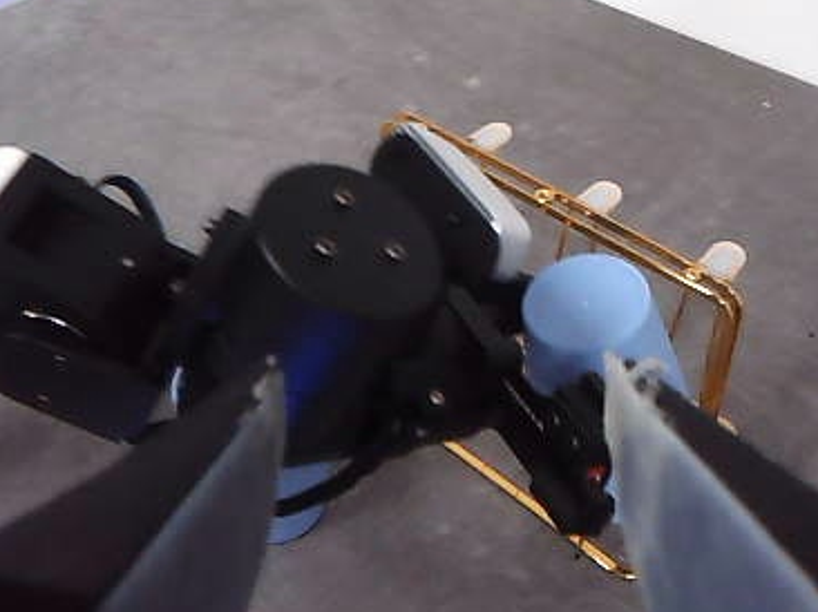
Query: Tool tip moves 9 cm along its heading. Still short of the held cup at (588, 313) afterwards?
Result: yes
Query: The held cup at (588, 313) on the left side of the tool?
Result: no
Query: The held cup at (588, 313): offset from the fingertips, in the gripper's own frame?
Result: right: 4.3 cm / down: 8.8 cm / forward: 18.3 cm
